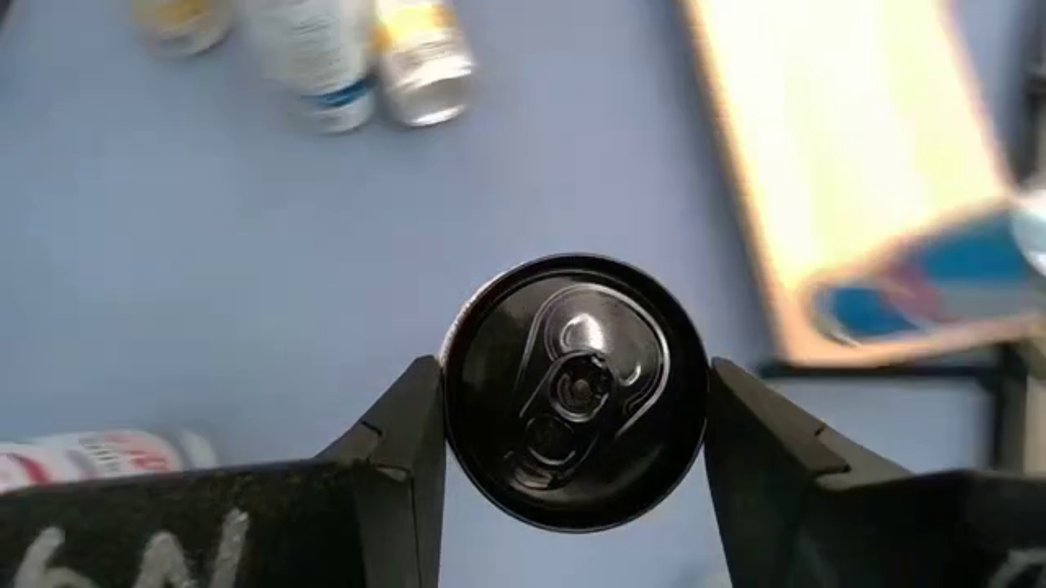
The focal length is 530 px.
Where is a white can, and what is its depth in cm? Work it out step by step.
Pixel: (311, 33)
Edges: (262, 66), (370, 66)
Apparent span = 370 - 262 = 108 px
Real span ≈ 5.7 cm
Distance from the camera = focal length * real span / apparent span = 530 * 5.7 / 108 = 28.0 cm
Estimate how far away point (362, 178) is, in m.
0.343
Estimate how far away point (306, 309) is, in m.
0.322
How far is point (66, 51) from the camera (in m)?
0.330
